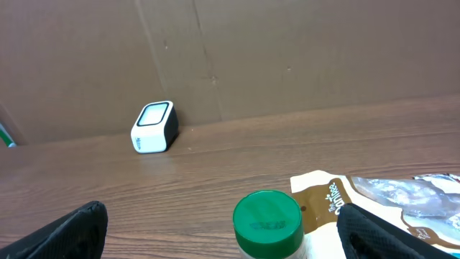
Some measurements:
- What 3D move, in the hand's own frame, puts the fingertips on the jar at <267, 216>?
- You'd move 0.037 m right, 0.095 m down and 0.092 m forward.
